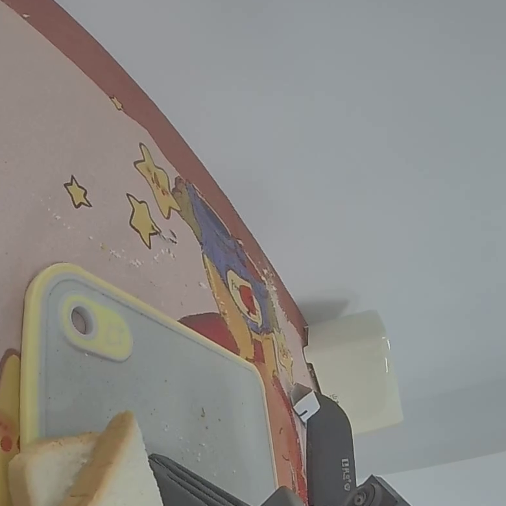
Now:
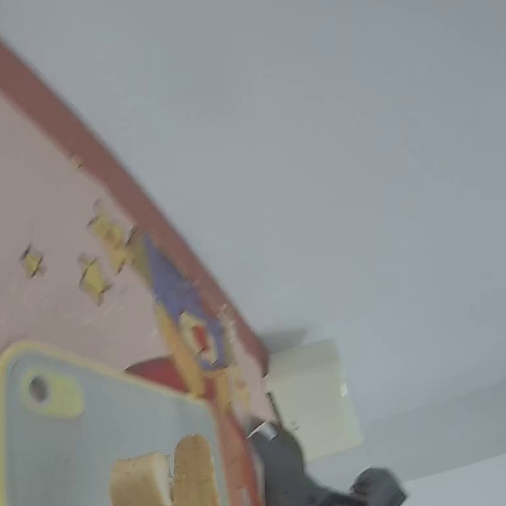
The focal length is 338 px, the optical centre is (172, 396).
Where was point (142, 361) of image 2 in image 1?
[194, 314]
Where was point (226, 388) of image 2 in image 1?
[272, 354]
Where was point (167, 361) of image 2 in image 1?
[217, 317]
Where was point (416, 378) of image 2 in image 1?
[455, 357]
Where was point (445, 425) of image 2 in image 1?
[481, 408]
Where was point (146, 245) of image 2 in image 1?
[192, 197]
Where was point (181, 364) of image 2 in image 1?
[231, 323]
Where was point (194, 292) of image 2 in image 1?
[238, 251]
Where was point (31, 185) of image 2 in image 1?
[72, 116]
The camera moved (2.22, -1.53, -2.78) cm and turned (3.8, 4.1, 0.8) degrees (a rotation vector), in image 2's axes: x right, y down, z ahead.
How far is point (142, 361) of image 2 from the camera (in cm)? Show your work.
In image 1: (194, 314)
Lens distortion: small
Without the rotation = (194, 314) rotated by (-3.8, -4.1, -0.8) degrees = (169, 337)
Parallax in x = 169 - 142 = 27 px
Pixels from centre = 169 - 172 = -3 px
Depth = (focal length * move right - pixels from centre * move ahead) / parallax = (338 * 2.22 - (-3) * (-2.78)) / 27 = (750.36 - 8.34) / 27 = 742.02 / 27 = 27.5 cm
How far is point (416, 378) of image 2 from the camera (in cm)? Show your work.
In image 1: (455, 357)
Lens distortion: too large to triangulate
Estimated depth ≈ 103.3 cm
